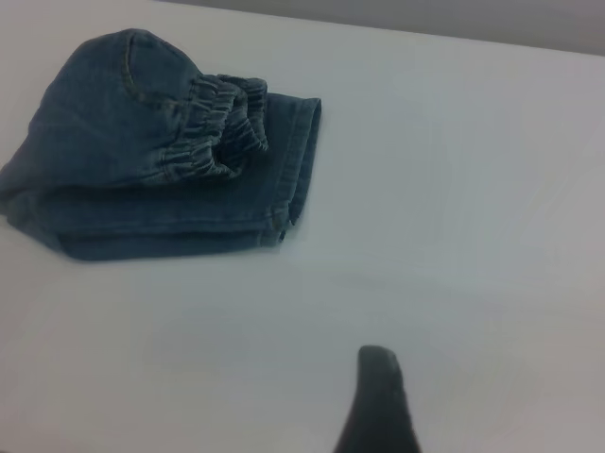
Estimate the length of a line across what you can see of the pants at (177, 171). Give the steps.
Actual size: about 27.8 cm
Edges: (34, 115), (298, 218)
Apparent size = sqrt((298 - 34)^2 + (218 - 115)^2) = 283 px
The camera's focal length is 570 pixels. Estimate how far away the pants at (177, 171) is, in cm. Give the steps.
Distance from the camera = focal length * actual size / apparent size = 570 * 27.8 / 283 = 56.0 cm
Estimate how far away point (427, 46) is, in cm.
72.2
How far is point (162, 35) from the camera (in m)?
0.740
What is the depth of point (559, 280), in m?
0.521
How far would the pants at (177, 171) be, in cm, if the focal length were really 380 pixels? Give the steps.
Distance from the camera = focal length * actual size / apparent size = 380 * 27.8 / 283 = 37.3 cm
